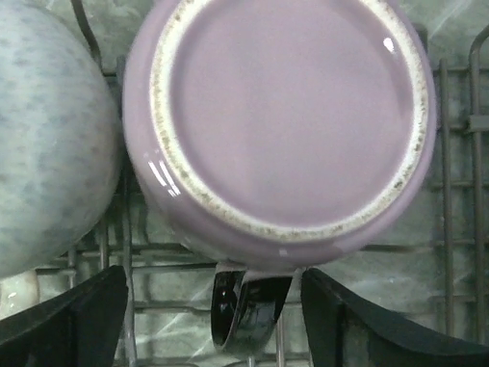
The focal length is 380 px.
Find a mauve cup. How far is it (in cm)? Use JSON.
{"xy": [284, 126], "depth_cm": 9.0}
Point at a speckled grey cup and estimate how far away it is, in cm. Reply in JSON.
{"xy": [1, 144], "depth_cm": 9.3}
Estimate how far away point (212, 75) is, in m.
0.088
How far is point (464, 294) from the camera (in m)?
0.192
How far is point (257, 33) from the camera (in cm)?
8.9
